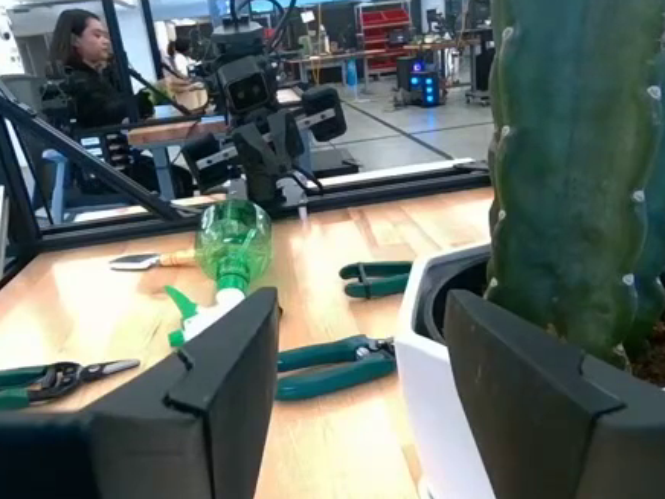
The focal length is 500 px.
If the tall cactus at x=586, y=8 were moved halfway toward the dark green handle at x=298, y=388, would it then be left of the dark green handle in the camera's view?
no
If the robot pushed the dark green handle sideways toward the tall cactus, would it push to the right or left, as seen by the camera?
right
